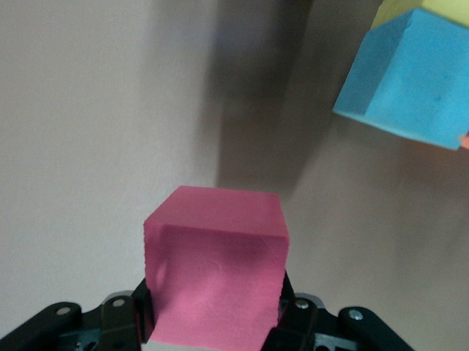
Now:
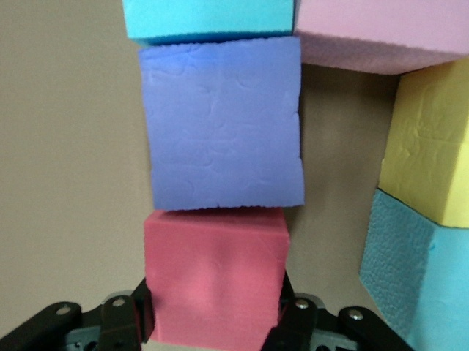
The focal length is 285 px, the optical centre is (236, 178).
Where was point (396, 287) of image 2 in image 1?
[368, 82]
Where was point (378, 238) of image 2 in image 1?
[359, 65]
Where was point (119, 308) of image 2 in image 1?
on the gripper
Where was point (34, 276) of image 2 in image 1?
[40, 39]
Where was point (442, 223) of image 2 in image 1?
[422, 5]
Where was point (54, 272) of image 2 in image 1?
[62, 39]
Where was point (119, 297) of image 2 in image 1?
on the gripper
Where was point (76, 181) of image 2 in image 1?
out of view
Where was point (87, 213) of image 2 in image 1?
out of view
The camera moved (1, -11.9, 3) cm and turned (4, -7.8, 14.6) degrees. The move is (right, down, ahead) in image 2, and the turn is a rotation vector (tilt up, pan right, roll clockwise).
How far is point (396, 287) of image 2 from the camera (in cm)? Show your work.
Same point in image 1: (368, 82)
Lens distortion: small
Corrected for the turn = (368, 82) rotated by (-4, 7.8, -14.6) degrees = (386, 62)
Shift in y = 62 - 287 = -225 px
Pixels from centre = 62 - 178 = -116 px
Depth = (focal length · move down - pixels from centre · move ahead) / shift = (285 · (-11.9) - (-116) · 3) / (-225) = (-3391.5 - (-348)) / (-225) = -3043.5 / (-225) = 13.5 cm
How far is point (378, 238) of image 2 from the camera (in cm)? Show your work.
Same point in image 1: (359, 65)
Lens distortion: small
Corrected for the turn = (359, 65) rotated by (-4, 7.8, -14.6) degrees = (371, 48)
Shift in y = 48 - 238 = -190 px
Pixels from centre = 48 - 178 = -130 px
Depth = (focal length · move down - pixels from centre · move ahead) / shift = (285 · (-11.9) - (-130) · 3) / (-190) = (-3391.5 - (-390)) / (-190) = -3001.5 / (-190) = 15.8 cm
